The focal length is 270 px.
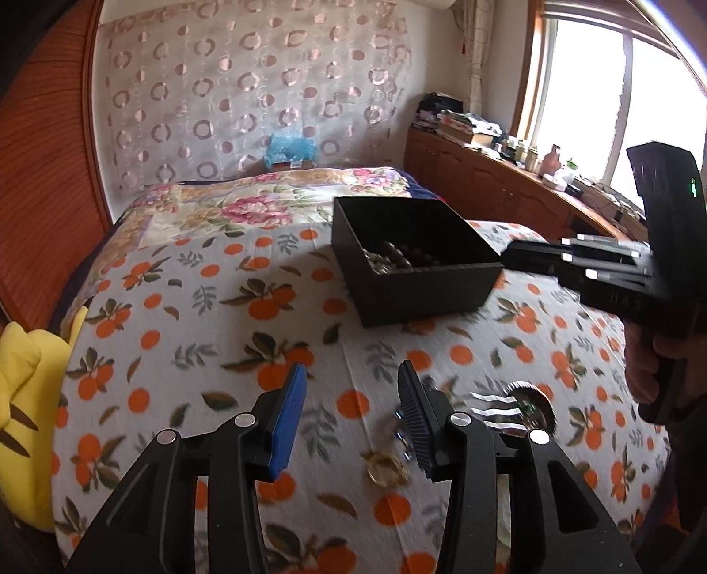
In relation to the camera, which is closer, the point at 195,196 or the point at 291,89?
the point at 195,196

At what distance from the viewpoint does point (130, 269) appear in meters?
0.23

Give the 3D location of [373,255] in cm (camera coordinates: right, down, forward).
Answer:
(2.0, -4.4, 26.3)

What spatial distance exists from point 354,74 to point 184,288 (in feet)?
6.72

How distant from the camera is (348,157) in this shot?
1917 mm

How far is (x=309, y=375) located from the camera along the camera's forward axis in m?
0.18

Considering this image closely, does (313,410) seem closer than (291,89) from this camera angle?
Yes

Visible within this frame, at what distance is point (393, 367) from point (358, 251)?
9.0 centimetres

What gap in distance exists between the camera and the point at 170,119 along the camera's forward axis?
122.0cm

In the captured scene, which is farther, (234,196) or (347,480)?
(234,196)

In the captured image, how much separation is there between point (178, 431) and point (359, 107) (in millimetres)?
2170

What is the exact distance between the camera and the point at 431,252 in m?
0.30

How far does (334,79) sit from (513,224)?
1831mm

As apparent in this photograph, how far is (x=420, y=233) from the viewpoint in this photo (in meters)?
0.30

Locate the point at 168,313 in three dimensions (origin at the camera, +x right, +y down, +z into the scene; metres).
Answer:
(-0.164, 0.011, 0.201)

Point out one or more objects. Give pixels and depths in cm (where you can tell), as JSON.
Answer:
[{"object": "orange-print cloth", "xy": [186, 336], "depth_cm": 18.8}, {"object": "black box", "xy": [424, 287], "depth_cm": 19.8}, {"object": "floral quilt", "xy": [248, 208], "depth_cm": 98.3}, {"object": "pearl string", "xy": [379, 264]}, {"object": "yellow plush toy", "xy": [22, 398]}, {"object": "silver watch", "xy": [508, 404], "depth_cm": 16.9}]

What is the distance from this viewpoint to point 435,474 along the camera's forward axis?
62mm

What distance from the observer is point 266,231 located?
0.30 metres
